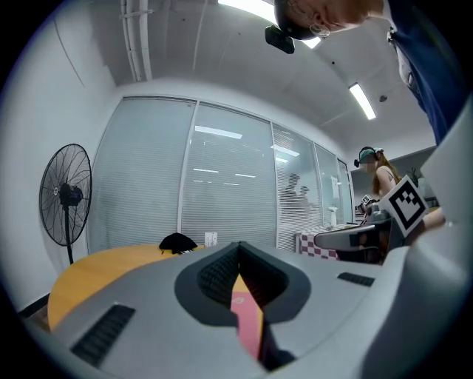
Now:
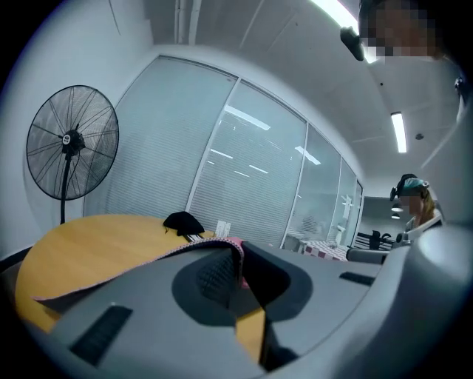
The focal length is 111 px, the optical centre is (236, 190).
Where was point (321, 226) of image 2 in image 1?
[314, 212]
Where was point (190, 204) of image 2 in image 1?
[180, 225]
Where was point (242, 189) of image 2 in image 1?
[224, 199]
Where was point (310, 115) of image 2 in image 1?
[272, 115]
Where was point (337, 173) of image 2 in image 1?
[315, 159]
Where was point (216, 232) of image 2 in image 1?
[205, 244]
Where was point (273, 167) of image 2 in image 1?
[248, 172]
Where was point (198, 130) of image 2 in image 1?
[172, 158]
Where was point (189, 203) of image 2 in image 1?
[179, 224]
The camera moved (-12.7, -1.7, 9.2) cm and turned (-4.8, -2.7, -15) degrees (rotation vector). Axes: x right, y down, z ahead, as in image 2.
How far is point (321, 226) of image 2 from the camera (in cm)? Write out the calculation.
Match in image 1: (314, 212)
Lens distortion: too large to triangulate
Depth ~ 139.4 cm
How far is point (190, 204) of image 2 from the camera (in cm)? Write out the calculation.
Match in image 1: (180, 225)
Lens distortion: too large to triangulate
Depth ~ 84.3 cm
